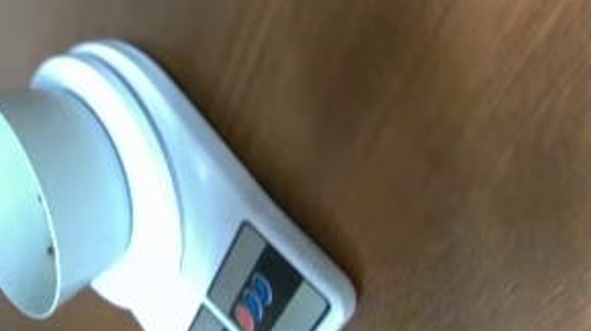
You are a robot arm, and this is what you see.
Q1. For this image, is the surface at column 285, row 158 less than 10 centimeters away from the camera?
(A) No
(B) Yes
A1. A

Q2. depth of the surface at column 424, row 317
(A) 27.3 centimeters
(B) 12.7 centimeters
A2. A

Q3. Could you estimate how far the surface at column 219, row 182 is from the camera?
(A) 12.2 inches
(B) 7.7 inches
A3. A

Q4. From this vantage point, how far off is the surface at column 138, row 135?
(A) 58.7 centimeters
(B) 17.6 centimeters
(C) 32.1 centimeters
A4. C

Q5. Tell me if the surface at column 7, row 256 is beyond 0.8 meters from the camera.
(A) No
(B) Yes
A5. A

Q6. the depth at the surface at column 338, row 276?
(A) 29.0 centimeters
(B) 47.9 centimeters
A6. A

